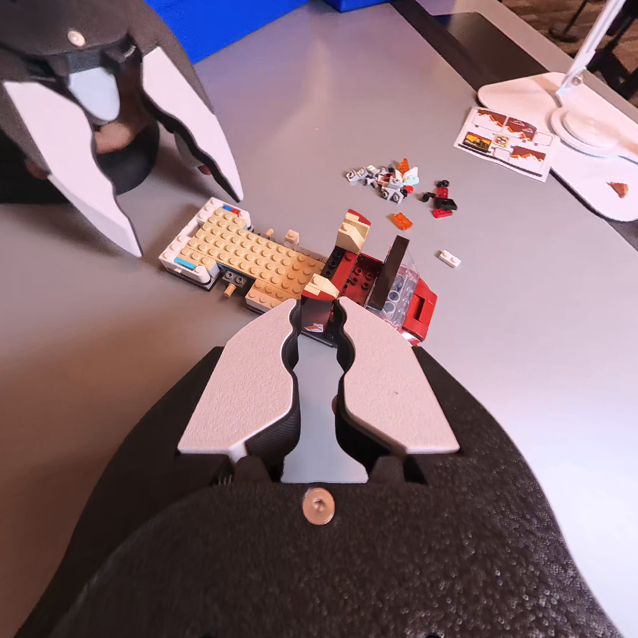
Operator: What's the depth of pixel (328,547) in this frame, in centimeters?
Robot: approx. 4.5cm
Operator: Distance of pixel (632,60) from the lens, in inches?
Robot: approx. 79.8in
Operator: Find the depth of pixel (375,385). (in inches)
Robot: approx. 3.1in
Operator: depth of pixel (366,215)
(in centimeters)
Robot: approx. 23.6cm
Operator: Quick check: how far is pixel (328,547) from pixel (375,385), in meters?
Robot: approx. 0.042m
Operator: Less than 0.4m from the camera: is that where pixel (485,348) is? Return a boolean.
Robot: true
